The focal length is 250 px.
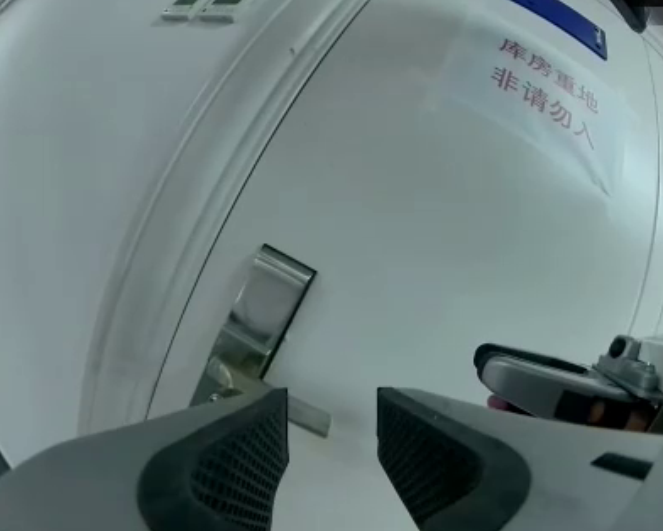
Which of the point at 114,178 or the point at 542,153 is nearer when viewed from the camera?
the point at 542,153

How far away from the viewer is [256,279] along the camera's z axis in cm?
27.5

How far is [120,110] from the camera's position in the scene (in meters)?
0.325

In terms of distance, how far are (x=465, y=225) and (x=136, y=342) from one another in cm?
43.6

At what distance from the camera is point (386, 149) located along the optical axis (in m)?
0.280

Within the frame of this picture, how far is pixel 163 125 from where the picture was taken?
306 millimetres

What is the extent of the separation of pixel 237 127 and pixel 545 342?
18.17 inches

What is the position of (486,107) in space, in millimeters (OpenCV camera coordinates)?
(199, -204, 270)

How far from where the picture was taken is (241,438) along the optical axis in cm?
6.5

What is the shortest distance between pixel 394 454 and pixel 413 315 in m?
0.201

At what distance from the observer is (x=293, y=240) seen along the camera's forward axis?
0.935 ft

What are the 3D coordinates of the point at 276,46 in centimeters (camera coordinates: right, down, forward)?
(-7.4, -29.7, 28.1)

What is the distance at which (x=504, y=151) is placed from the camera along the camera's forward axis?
0.266m

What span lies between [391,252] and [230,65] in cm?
32.1

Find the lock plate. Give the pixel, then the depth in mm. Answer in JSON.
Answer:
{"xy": [256, 322], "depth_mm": 272}

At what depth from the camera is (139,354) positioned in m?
0.285
